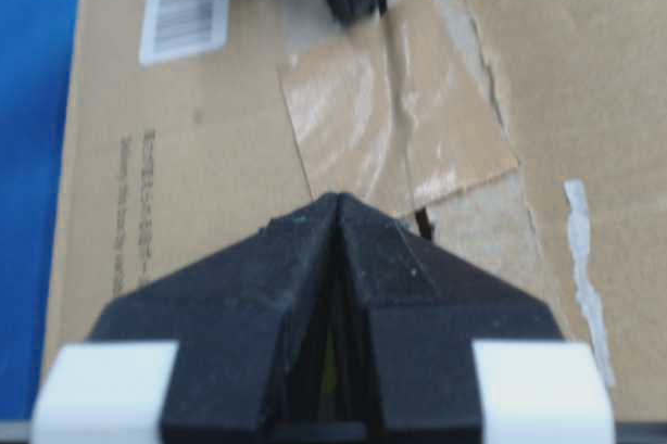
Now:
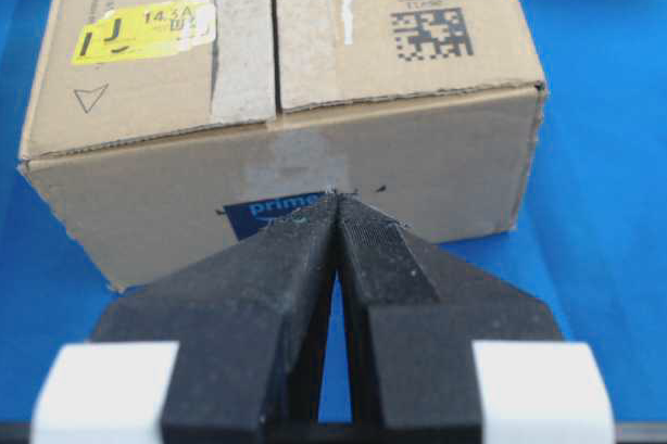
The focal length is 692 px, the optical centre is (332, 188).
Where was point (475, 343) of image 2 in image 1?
on the gripper
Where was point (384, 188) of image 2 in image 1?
out of view
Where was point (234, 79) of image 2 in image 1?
out of view
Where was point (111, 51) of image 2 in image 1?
hidden
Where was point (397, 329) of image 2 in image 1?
on the gripper
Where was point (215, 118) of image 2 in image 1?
out of view
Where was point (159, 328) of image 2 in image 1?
on the gripper
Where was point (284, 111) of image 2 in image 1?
out of view
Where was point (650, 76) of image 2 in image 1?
out of view
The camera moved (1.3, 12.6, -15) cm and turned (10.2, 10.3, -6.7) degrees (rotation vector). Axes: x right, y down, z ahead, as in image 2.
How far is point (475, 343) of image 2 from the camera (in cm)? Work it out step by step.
Match in image 1: it moves with the camera, so can't triangulate
Estimated depth ≈ 6.9 cm
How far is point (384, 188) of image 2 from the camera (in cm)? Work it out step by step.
Match in image 1: out of view, so can't triangulate
Estimated depth ≈ 29.6 cm
